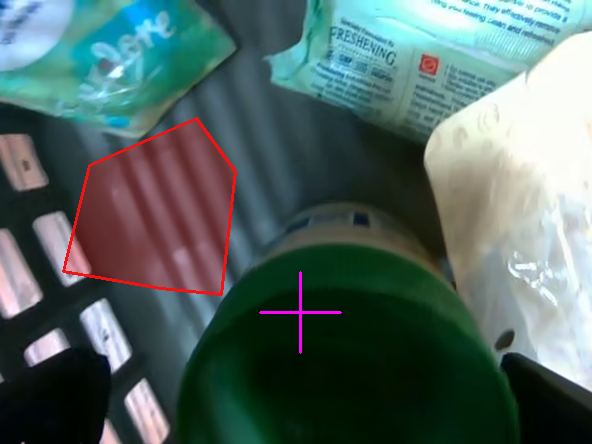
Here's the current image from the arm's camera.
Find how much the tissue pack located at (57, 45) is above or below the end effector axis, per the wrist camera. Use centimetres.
up 6.9
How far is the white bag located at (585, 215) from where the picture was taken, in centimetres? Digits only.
10.0
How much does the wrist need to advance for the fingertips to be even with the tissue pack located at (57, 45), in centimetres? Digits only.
3.7
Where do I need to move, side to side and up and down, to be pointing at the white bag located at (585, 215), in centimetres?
right 7.2 / up 3.1
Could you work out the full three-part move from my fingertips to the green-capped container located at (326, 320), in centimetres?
right 0.6 / up 2.7 / back 1.4
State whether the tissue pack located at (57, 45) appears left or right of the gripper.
left
